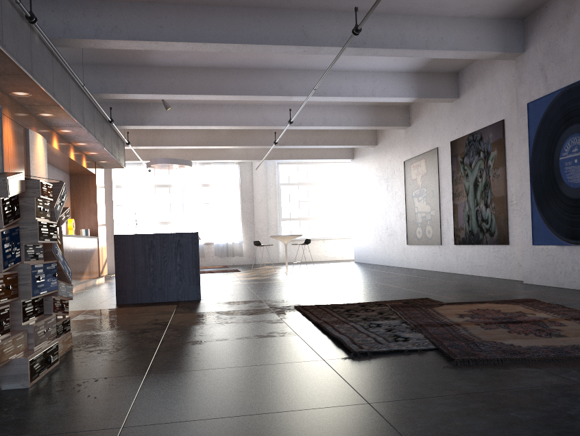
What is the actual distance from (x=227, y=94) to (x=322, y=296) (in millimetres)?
4633

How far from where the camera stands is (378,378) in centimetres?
329

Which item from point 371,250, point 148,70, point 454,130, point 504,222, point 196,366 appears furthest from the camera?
point 371,250

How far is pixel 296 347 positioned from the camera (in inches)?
173

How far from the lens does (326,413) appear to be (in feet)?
8.78

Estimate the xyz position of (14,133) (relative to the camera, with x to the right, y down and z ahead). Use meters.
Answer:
(-3.48, -1.06, 8.03)

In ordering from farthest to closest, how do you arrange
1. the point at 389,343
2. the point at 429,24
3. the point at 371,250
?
1. the point at 371,250
2. the point at 429,24
3. the point at 389,343

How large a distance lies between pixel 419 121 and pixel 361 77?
3.01 meters

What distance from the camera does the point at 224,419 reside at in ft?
8.82

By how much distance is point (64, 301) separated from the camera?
15.7 feet

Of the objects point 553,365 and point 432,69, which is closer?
point 553,365

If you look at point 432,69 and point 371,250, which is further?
point 371,250

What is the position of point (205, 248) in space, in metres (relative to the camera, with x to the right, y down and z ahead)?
(-3.06, 1.10, 22.33)

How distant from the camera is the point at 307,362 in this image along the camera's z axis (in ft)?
12.6

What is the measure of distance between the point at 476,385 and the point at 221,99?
929 cm

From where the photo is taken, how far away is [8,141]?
25.5ft

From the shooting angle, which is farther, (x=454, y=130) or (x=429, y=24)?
(x=454, y=130)

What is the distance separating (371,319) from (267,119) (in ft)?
30.8

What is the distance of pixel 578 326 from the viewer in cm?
453

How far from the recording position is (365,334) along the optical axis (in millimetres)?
4703

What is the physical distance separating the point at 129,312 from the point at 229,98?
5.28 metres

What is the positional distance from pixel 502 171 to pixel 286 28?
4.40m

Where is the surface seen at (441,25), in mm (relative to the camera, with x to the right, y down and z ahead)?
(2196, -2792, 8786)
